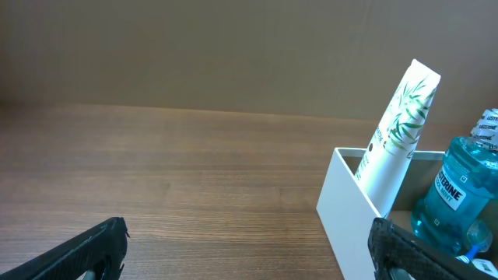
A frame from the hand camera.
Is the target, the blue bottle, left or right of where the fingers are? Right.
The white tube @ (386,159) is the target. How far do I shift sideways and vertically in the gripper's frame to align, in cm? Right by 12.5 cm / down by 4.4 cm.
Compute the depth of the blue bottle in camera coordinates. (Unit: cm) 25.3 cm.
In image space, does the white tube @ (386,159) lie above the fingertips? Yes.
